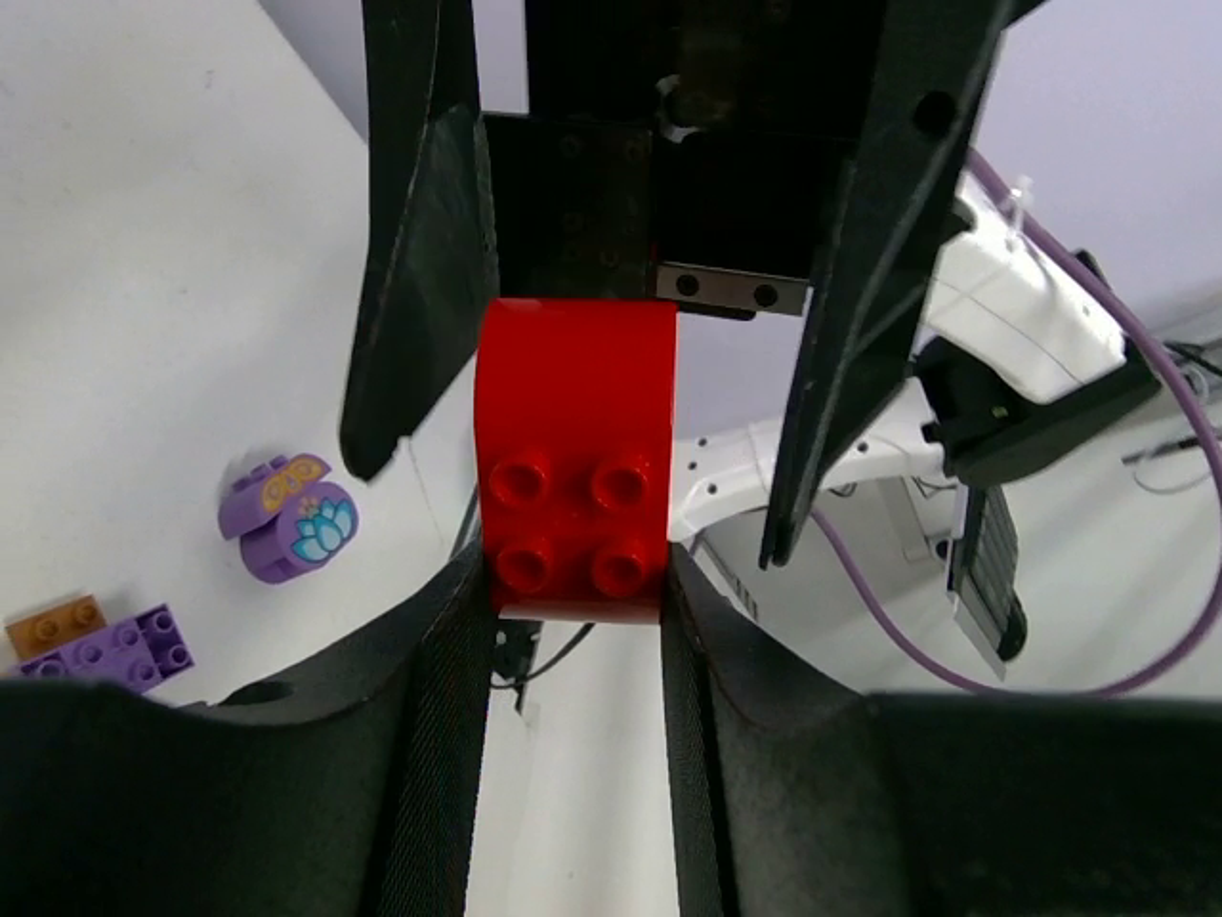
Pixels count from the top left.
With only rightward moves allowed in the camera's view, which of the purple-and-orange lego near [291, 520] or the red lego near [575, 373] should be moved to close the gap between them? The purple-and-orange lego
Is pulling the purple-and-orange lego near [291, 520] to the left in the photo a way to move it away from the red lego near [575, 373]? Yes
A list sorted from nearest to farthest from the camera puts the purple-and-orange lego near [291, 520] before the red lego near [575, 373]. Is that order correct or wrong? Wrong
